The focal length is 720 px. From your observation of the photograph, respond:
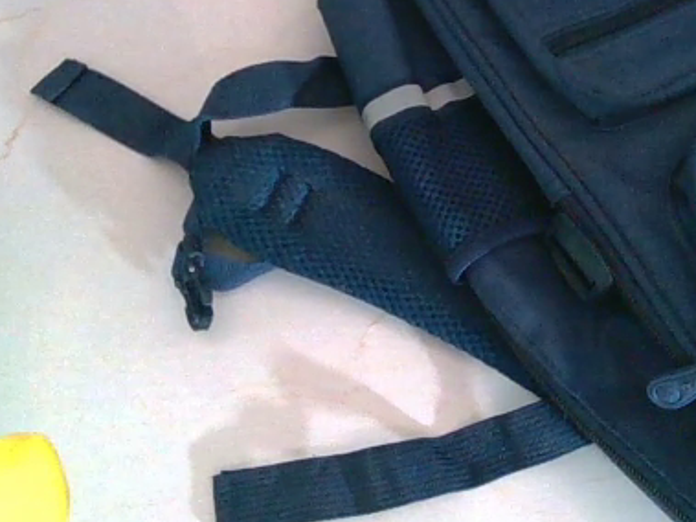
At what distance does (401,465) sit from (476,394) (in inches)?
1.72

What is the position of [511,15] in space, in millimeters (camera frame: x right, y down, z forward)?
(65, -97, 276)

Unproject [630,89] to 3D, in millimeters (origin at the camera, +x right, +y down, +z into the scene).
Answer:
(107, -65, 261)

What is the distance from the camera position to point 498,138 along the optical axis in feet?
0.960

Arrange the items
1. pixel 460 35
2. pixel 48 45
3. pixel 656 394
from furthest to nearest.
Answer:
pixel 48 45, pixel 460 35, pixel 656 394

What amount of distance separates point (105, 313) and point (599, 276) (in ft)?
0.675

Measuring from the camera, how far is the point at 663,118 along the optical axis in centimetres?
26.3

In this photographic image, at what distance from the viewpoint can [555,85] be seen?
0.878 feet

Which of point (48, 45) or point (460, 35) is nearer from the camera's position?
point (460, 35)

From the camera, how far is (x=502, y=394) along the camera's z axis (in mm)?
308

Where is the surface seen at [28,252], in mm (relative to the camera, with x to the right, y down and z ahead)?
(-140, -4, 331)

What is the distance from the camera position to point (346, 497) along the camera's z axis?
0.293m

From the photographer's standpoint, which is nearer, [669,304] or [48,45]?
[669,304]

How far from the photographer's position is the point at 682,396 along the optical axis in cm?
22.9

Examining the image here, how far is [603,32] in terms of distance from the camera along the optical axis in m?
0.272

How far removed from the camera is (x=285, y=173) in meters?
0.317

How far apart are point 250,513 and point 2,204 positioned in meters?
0.177

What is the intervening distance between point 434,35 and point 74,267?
0.614ft

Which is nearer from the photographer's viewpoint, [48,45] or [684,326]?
[684,326]

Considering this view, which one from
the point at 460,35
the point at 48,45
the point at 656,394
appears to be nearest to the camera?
the point at 656,394

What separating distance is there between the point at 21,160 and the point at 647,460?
0.980 feet

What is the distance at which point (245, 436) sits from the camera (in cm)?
30.5

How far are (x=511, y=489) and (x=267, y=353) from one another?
116 millimetres
